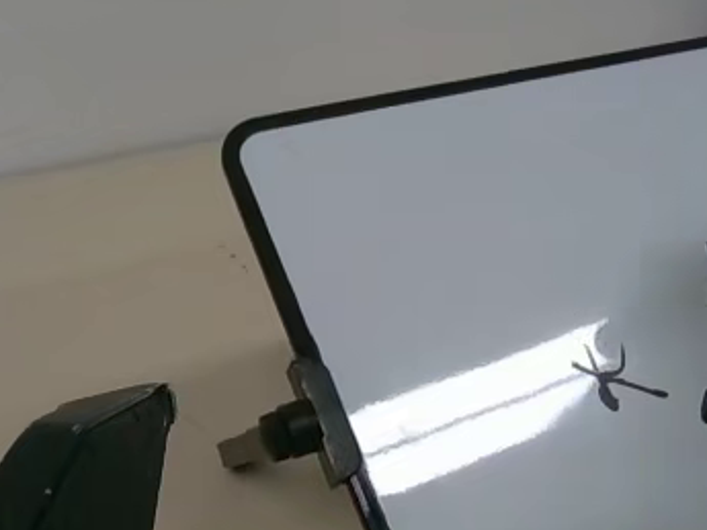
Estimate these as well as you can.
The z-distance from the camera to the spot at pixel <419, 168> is 24.4 cm.
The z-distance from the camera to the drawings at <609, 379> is 22.4 cm.
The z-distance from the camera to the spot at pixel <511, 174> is 25.0 cm.
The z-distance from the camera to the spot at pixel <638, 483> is 21.1 cm.
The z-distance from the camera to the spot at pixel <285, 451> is 19.6 cm.
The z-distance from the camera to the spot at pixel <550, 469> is 20.8 cm.
